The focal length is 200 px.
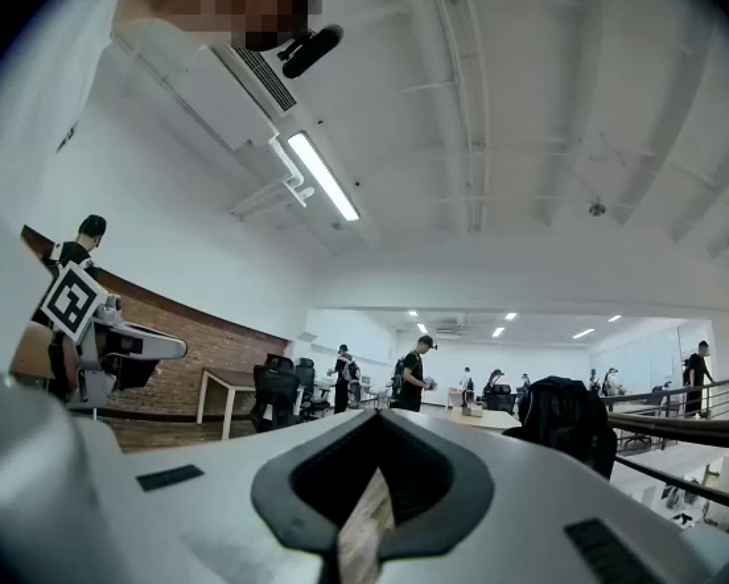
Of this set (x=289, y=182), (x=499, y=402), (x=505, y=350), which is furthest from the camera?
(x=505, y=350)

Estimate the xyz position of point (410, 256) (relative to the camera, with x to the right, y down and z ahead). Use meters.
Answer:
(0.719, -0.564, 3.111)

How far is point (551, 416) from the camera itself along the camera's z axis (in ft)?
1.409

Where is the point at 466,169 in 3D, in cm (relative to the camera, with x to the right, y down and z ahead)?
(111.9, -140.5, 191.2)

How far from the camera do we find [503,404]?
2635 millimetres

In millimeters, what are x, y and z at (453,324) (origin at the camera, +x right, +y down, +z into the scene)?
(2573, 921, 5365)

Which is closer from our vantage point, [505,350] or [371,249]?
[371,249]

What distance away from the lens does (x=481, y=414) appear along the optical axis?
75.20 inches

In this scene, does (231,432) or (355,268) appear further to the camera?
(355,268)

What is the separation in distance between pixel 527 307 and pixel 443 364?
4.068 metres

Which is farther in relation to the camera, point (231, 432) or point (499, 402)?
point (499, 402)

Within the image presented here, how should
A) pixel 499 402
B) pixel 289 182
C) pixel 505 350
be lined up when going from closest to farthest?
pixel 289 182 → pixel 499 402 → pixel 505 350

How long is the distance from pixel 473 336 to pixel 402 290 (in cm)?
393.8

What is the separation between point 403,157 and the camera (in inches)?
82.50

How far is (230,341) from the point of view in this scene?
2599mm

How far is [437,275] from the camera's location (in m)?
2.804

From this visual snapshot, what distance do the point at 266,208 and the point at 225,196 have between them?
741 millimetres

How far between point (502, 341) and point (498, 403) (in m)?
3.100

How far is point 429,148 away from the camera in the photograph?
1.923 m

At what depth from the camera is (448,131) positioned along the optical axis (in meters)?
1.578

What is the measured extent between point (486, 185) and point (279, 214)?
114.76 inches

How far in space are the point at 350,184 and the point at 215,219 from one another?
1836 mm

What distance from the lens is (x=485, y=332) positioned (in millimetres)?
5093
